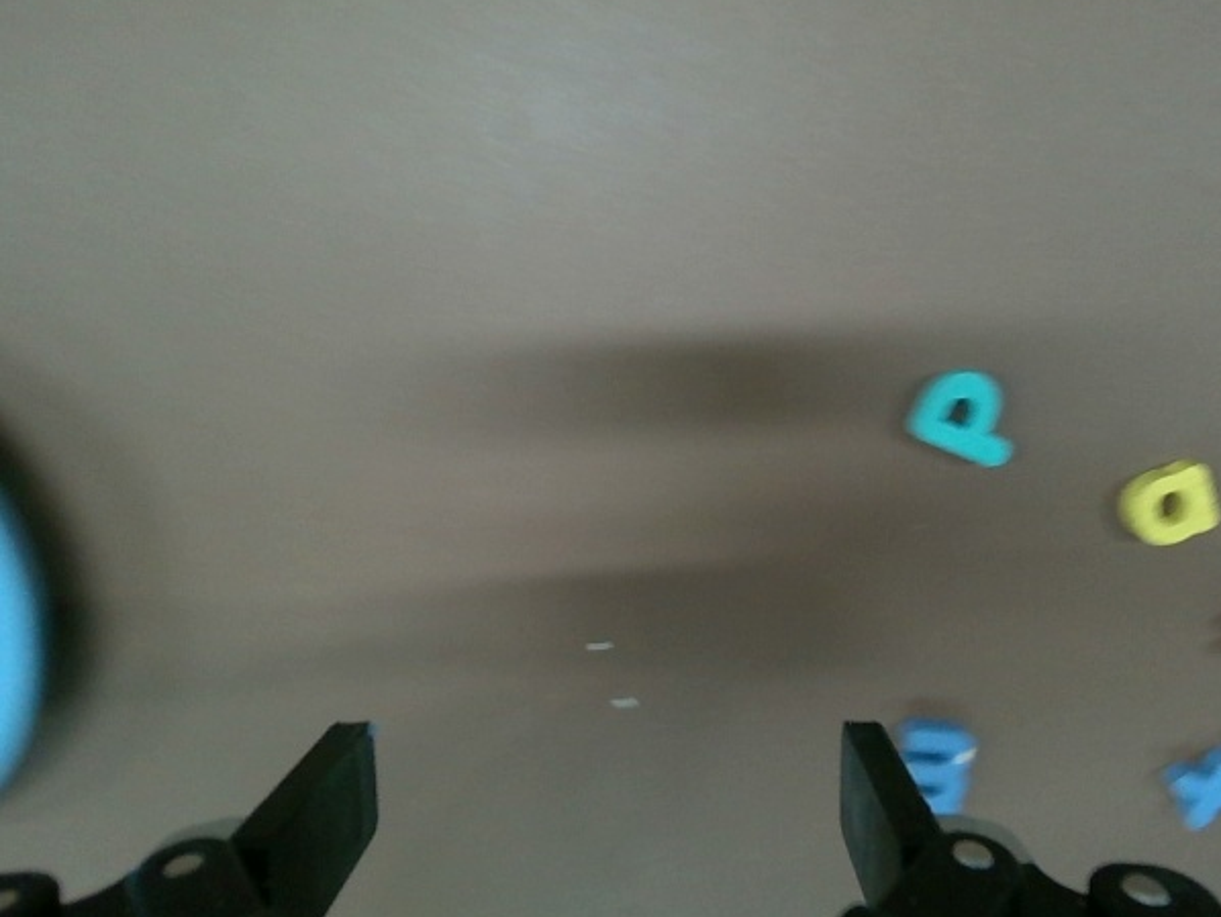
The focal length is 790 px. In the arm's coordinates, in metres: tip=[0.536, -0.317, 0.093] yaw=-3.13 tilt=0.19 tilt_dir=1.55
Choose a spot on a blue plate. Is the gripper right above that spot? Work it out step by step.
Blue plate: at (21, 583)
Where the gripper would land: (630, 540)
Offset right in the image ≈ -0.191 m
Offset up in the image ≈ -0.003 m
Image right, in the arm's axes = (cos(yaw), sin(yaw)) = (cos(-3.13), sin(-3.13)) = (-1.000, -0.012)
Image up, in the arm's axes = (-sin(yaw), cos(yaw)) = (0.012, -1.000)
Move = offset right × image right + offset up × image up = -0.191 × (-1.000, -0.012) + (-0.003) × (0.012, -1.000) = (0.191, 0.005) m
Target = tip + move = (0.536, -0.317) + (0.191, 0.005) = (0.727, -0.312) m
Distance to move = √(0.191² + 0.005²) = 0.191 m
Lined up (within 0.02 m)? 0.191 ≥ 0.02, so no
